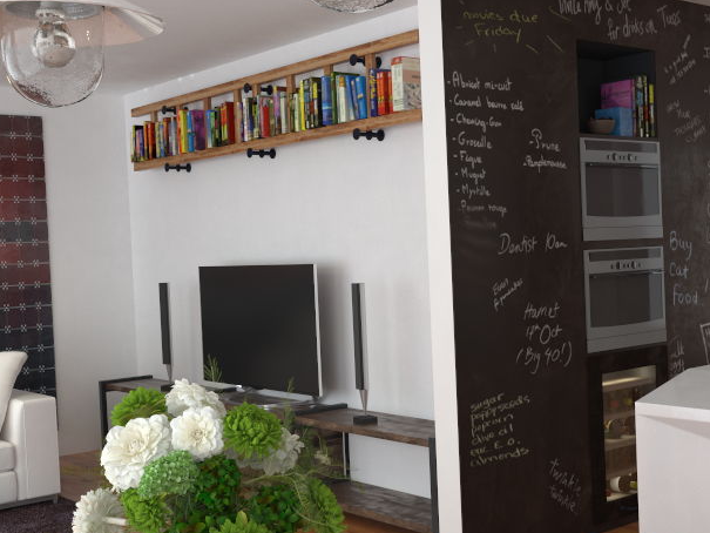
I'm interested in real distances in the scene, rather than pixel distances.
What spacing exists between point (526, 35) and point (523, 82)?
0.20 m

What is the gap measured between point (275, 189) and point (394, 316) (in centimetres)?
127

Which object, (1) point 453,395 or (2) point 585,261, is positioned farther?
(2) point 585,261

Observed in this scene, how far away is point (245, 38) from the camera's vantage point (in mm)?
5721

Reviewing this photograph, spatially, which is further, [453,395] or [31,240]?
[31,240]

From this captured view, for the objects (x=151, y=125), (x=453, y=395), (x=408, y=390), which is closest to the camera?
(x=453, y=395)

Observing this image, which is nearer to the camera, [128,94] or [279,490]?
[279,490]

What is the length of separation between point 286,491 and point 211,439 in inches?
4.9

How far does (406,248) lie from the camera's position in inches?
204

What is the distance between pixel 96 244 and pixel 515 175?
13.1 ft

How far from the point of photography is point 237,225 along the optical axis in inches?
254

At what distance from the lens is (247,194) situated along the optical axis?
6350 mm

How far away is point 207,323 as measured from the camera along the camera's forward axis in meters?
6.42

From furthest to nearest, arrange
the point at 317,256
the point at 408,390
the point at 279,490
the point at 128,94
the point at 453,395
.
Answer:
the point at 128,94
the point at 317,256
the point at 408,390
the point at 453,395
the point at 279,490

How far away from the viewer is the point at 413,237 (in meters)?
5.14

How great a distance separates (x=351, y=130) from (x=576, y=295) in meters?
1.45

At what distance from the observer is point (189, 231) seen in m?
6.94

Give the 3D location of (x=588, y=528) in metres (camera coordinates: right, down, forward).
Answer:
(1.05, 1.18, 4.61)

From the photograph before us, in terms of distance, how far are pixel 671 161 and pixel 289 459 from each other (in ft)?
13.1

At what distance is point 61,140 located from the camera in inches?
289

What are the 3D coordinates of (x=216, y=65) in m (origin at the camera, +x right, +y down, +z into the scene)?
(-0.85, -1.24, 6.52)

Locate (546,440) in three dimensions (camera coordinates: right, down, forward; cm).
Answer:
(83, 75, 444)

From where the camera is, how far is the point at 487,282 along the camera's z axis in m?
4.24
